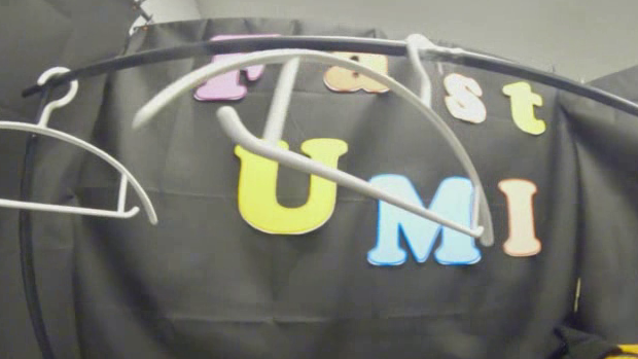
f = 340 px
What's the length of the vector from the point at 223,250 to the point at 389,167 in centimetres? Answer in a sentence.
It comes to 56.1 cm.
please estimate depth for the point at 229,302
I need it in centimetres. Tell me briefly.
About 80.3 cm.
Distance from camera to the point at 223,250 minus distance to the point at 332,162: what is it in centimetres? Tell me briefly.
-13.4 cm.
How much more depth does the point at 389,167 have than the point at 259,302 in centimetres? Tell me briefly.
Roughly 18.2 cm farther from the camera.
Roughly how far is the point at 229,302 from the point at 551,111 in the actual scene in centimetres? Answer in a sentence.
It's about 131.6 cm.
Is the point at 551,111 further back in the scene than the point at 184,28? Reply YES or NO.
NO
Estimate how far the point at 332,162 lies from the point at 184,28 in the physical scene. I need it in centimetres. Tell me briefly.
Looks like 93.7 cm.
